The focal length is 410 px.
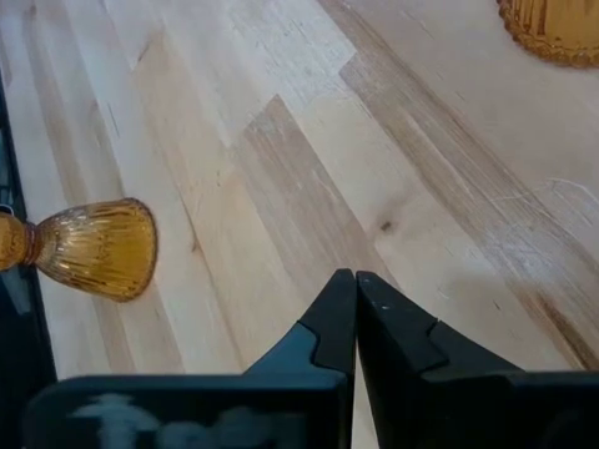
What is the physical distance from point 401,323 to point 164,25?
0.287 m

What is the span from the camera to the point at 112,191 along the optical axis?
30.3 cm

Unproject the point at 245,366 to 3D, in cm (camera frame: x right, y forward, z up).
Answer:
(-2.7, 20.3, -7.0)

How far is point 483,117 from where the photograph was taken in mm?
145

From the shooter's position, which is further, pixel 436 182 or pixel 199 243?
pixel 199 243

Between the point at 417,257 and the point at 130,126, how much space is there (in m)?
0.235

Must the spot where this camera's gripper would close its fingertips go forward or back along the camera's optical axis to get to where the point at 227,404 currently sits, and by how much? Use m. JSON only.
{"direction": "back", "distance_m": 0.074}

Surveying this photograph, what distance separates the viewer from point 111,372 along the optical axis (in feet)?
0.907

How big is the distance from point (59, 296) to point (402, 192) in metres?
0.298

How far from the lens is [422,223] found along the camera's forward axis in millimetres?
155

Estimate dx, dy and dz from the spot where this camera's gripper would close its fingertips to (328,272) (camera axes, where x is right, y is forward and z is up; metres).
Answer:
(-0.004, 0.071, -0.003)

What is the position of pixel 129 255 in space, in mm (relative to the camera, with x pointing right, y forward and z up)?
(-104, 256, -19)

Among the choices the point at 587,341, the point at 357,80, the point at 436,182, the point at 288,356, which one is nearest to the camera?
the point at 288,356

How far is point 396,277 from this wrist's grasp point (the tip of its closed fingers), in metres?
0.055

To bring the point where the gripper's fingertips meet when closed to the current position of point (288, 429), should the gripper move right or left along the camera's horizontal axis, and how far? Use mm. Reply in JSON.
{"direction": "left", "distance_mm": 18}

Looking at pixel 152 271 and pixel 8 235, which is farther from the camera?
pixel 152 271

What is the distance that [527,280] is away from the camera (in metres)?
0.130

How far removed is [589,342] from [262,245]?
5.52 inches

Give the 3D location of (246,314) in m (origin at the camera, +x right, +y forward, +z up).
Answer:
(-0.026, 0.206, -0.045)

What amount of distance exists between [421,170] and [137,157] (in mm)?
207

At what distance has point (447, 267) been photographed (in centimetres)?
14.7

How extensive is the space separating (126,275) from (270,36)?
0.541 feet

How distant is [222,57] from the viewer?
0.798 ft

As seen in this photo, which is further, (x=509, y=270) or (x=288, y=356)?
(x=509, y=270)

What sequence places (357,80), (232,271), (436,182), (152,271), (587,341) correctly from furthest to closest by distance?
(152,271)
(232,271)
(357,80)
(436,182)
(587,341)

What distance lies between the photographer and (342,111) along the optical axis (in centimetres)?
18.5

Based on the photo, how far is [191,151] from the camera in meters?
0.251
